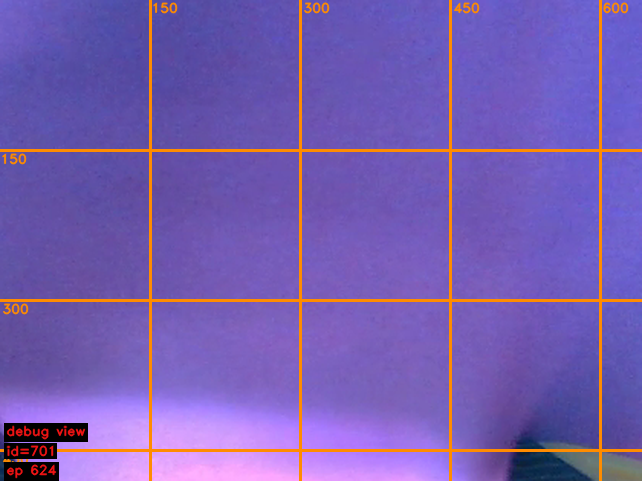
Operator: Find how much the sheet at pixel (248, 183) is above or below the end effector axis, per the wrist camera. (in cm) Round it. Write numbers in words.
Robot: up: five centimetres
